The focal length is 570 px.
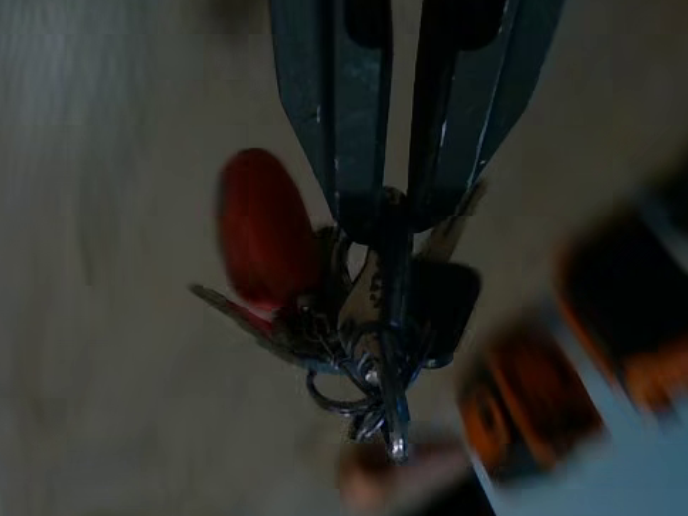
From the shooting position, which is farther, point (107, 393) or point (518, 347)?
point (518, 347)

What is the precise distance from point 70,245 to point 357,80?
0.592ft

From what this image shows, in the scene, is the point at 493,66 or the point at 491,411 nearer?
the point at 493,66

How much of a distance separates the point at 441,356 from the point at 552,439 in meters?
0.289

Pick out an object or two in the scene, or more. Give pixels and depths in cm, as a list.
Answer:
- red tag (262, 235): 11.3 cm

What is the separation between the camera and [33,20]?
0.506 feet

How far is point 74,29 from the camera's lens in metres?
0.159

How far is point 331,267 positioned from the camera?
0.357 ft

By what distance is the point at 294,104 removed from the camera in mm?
77

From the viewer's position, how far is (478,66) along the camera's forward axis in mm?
71

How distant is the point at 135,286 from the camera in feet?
0.799

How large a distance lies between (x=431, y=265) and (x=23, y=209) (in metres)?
0.162

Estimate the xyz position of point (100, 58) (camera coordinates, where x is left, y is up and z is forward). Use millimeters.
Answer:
(72, 58, 168)

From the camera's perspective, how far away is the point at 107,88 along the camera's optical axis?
0.175 meters

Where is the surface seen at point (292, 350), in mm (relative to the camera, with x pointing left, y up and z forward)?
(10, -19, 112)

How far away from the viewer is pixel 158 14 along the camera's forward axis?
164mm

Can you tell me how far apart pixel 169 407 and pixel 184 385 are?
0.080 feet

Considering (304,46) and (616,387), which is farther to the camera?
(616,387)
